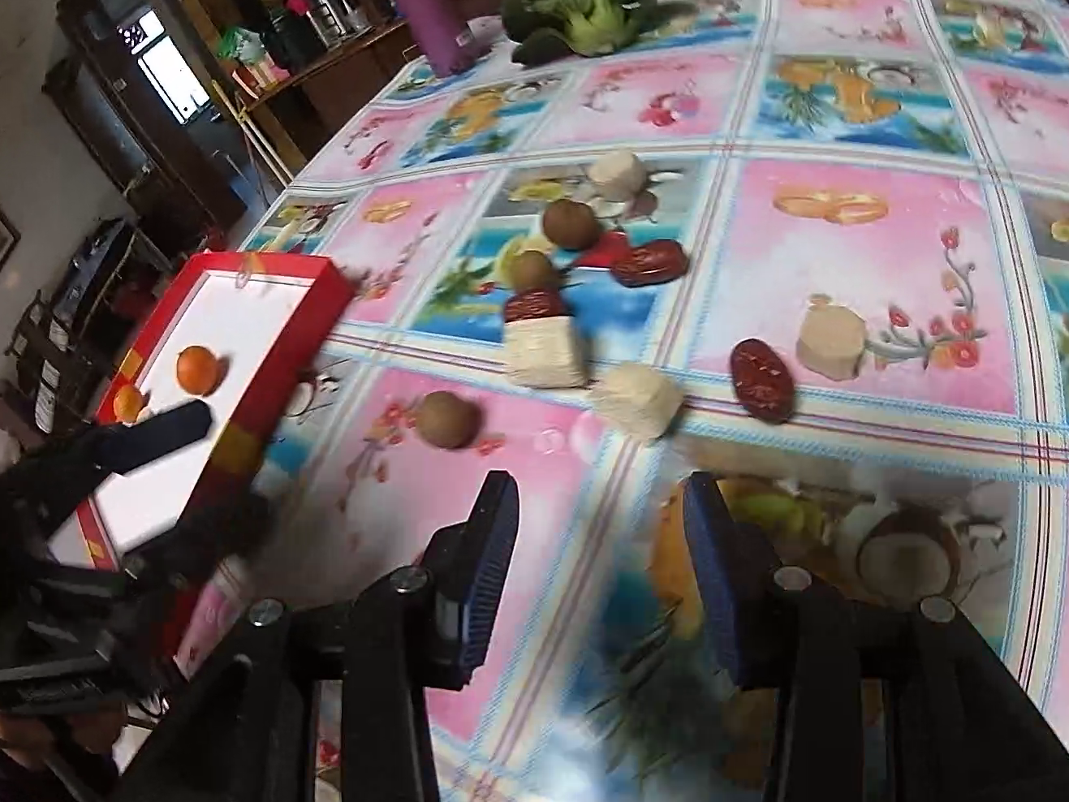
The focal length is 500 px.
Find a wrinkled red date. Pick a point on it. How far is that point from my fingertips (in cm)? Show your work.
Where the fingertips would meet: at (603, 492), depth ≈ 12.9 cm
Wrinkled red date: at (760, 378), depth ≈ 14.7 cm
Ahead = object depth − fingertip depth = 14.7 − 12.9 = 1.8 cm
Right of the fingertips ≈ 4.8 cm
Down from the fingertips ≈ -2.9 cm
Straight-line distance = √(ahead² + right² + down²) = √(1.8² + 4.8² + (-2.9)²) = 5.9 cm
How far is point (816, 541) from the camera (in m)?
0.126
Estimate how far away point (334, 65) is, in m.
1.207
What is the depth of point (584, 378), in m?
0.179
